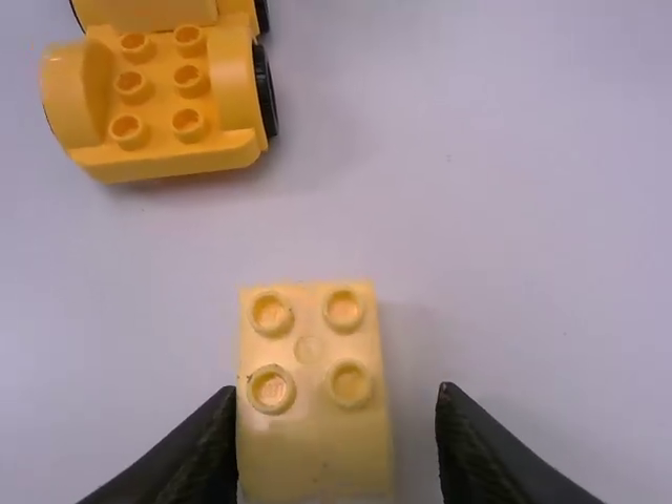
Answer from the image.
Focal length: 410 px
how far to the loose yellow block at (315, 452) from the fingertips 1.7 centimetres.
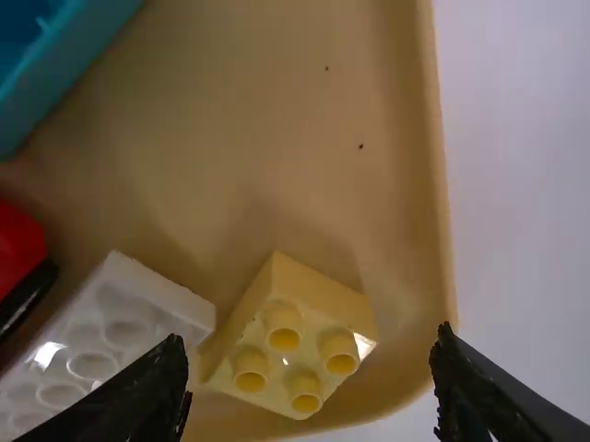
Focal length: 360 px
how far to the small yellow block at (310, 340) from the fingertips 0.5 centimetres.
